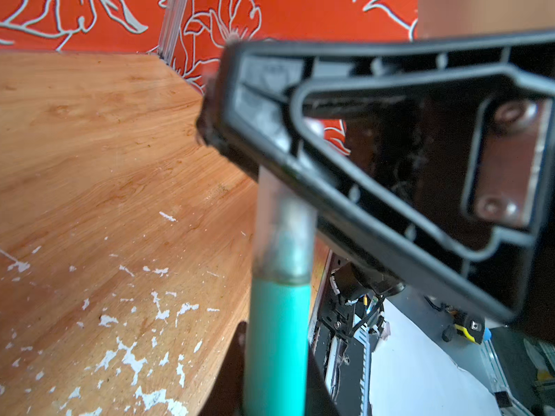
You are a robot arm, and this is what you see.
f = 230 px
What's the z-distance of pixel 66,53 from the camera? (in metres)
approximately 0.465 metres
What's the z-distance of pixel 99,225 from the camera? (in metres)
approximately 0.307 metres
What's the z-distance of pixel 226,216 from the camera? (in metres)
approximately 0.449 metres
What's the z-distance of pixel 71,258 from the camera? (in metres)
approximately 0.270 metres
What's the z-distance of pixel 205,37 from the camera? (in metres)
approximately 0.672 metres
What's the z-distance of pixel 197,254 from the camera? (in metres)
approximately 0.367 metres
